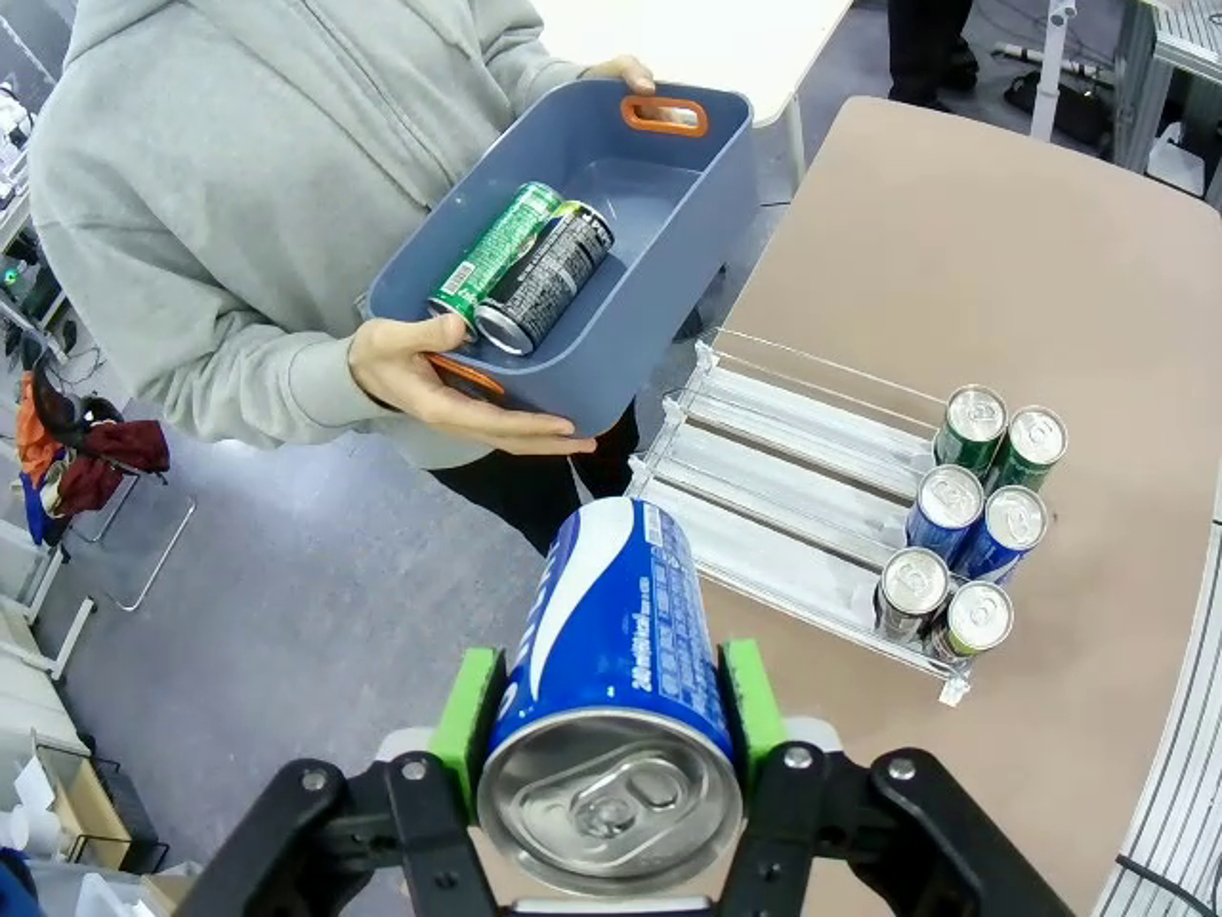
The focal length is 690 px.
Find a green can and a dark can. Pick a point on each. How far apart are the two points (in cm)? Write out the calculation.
Green can: pixel (974, 425), depth ≈ 49.3 cm
Dark can: pixel (527, 300), depth ≈ 47.6 cm
Difference in the image plane ≈ 35.7 cm
Depth difference = 49.3 − 47.6 = 1.7 cm
Straight-line distance = √(difference in the image plane² + depth difference²) = √(35.7² + 1.7²) = 35.7 cm
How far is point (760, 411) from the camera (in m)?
0.70
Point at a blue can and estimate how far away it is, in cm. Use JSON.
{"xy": [1012, 526], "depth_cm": 45.1}
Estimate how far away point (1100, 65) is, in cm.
192.5
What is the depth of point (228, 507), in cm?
206.4
